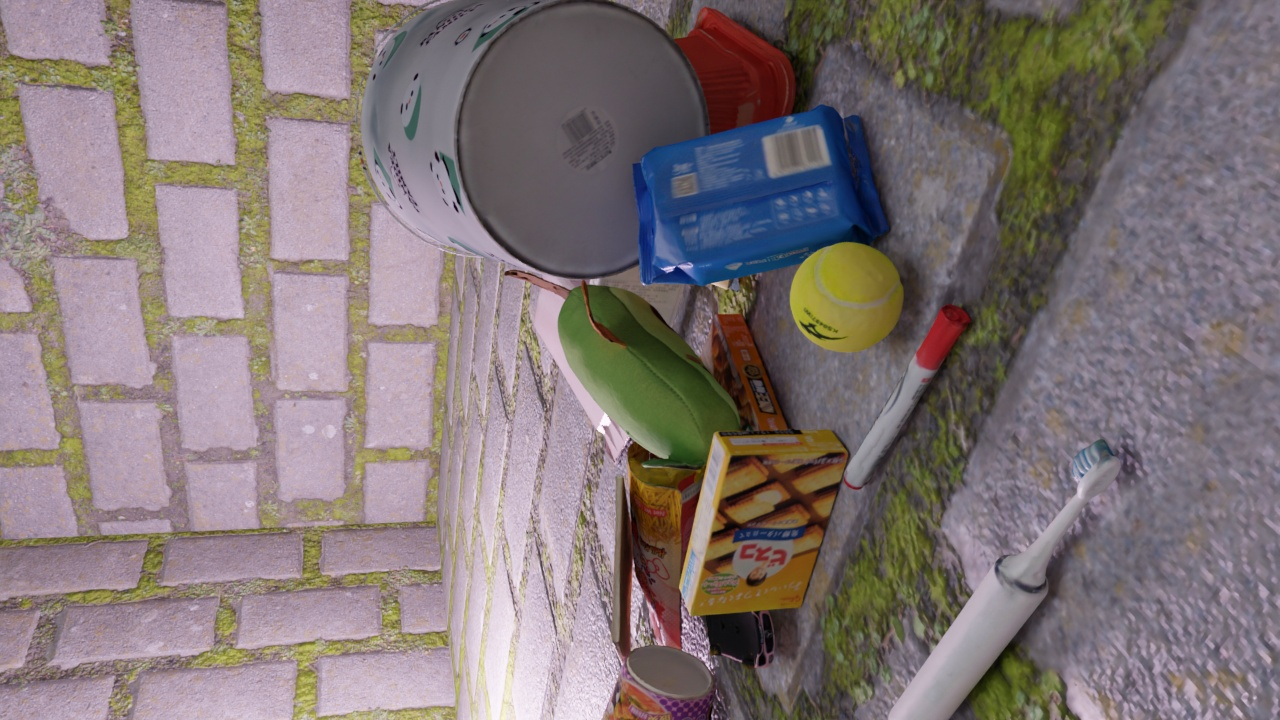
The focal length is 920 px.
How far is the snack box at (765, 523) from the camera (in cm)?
63.1
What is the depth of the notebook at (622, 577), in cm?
87.5
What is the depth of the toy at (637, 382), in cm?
73.5
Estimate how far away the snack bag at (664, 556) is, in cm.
88.9
